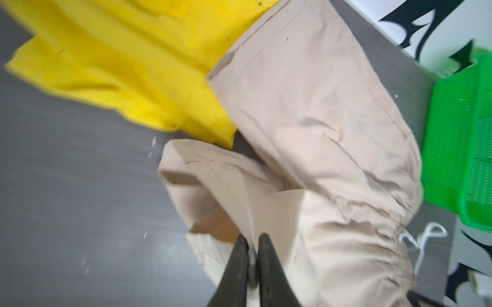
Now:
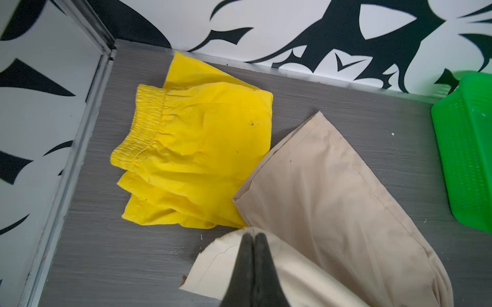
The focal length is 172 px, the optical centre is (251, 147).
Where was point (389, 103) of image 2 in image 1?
[402, 62]
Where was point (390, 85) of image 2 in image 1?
[408, 44]
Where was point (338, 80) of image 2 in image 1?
[364, 14]
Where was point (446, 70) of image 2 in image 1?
[471, 42]
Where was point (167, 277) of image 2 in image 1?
[91, 182]
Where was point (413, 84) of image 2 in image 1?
[430, 52]
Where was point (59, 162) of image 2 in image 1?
out of view
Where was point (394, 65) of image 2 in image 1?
[430, 13]
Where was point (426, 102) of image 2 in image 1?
[430, 77]
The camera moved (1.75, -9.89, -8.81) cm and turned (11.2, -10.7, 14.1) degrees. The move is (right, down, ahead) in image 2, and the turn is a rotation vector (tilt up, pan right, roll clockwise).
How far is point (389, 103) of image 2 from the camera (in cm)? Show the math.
In image 1: (402, 62)
Lens distortion: small, but non-square pixels can throw off triangulation
Depth by eye ≈ 48.5 cm
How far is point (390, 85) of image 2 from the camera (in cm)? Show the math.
In image 1: (408, 44)
Lens distortion: small, but non-square pixels can throw off triangulation
Depth by eye ≈ 51.0 cm
